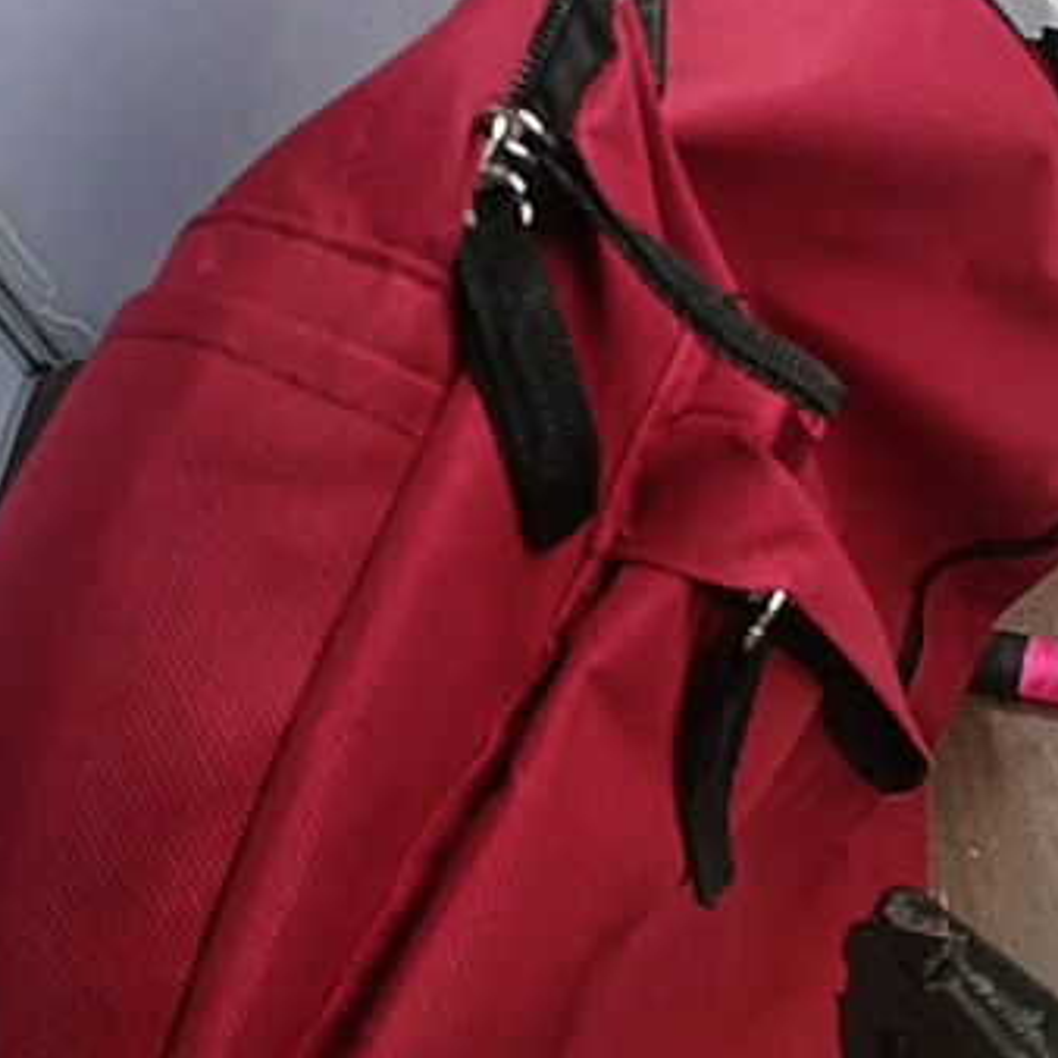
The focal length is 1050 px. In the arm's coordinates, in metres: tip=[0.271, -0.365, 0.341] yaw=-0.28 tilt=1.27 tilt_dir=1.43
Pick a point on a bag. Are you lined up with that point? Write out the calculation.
Bag: pixel (486, 590)
Spot straight below the gripper: (507, 1022)
Offset right in the image ≈ 0.011 m
Offset up in the image ≈ 0.042 m
Image right, in the arm's axes = (cos(yaw), sin(yaw)) = (cos(-0.28), sin(-0.28)) = (0.961, -0.276)
Image up, in the arm's axes = (-sin(yaw), cos(yaw)) = (0.276, 0.961)
Move = offset right · image right + offset up · image up = 0.011 · (0.961, -0.276) + 0.042 · (0.276, 0.961) = (0.022, 0.037) m
New position = tip + move = (0.271, -0.365) + (0.022, 0.037) = (0.293, -0.328) m
Distance to move = √(0.022² + 0.037²) = 0.043 m
Lined up (within 0.02 m)? 0.043 ≥ 0.02, so no
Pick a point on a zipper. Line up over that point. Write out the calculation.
Zipper: pixel (536, 179)
Spot straight below the gripper: (507, 1022)
Offset right in the image ≈ 0.029 m
Offset up in the image ≈ 0.081 m
Image right, in the arm's axes = (cos(yaw), sin(yaw)) = (cos(-0.28), sin(-0.28)) = (0.961, -0.276)
Image up, in the arm's axes = (-sin(yaw), cos(yaw)) = (0.276, 0.961)
Move = offset right · image right + offset up · image up = 0.029 · (0.961, -0.276) + 0.081 · (0.276, 0.961) = (0.050, 0.070) m
New position = tip + move = (0.271, -0.365) + (0.050, 0.070) = (0.321, -0.295) m
Distance to move = √(0.050² + 0.070²) = 0.086 m
Lined up to begin with (within 0.02 m)? 0.086 ≥ 0.02, so no
